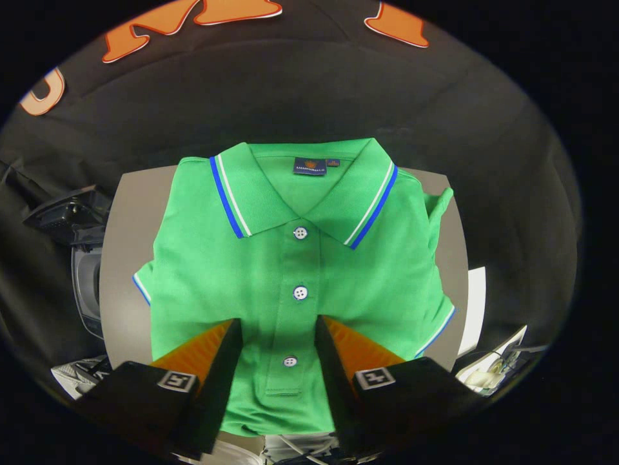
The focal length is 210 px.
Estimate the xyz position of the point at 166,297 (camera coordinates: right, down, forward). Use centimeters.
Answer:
(-10.6, 5.6, 12.5)

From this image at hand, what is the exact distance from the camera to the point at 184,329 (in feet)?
0.387

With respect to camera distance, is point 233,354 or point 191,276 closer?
point 233,354

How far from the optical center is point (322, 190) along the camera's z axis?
0.622 feet

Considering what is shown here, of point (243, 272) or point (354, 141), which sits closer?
point (243, 272)

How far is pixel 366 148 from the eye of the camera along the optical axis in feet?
0.705

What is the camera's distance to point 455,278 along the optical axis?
0.609 feet

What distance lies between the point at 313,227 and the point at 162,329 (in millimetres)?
151

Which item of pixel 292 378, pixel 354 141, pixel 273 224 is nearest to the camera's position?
pixel 292 378

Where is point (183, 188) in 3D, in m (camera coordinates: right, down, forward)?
(-0.113, -0.048, 0.165)

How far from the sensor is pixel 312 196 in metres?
0.185

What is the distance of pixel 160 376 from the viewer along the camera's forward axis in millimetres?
46

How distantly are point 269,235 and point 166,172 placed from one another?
0.479 feet

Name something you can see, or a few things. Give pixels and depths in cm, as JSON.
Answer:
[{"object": "folded green polo shirt", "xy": [298, 271], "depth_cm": 15.0}, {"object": "grey table", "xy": [130, 258], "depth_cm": 14.8}]

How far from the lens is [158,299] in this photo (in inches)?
4.85

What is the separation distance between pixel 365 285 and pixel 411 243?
59 millimetres

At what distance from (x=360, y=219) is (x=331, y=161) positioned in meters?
0.081

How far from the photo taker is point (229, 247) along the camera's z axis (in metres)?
0.153
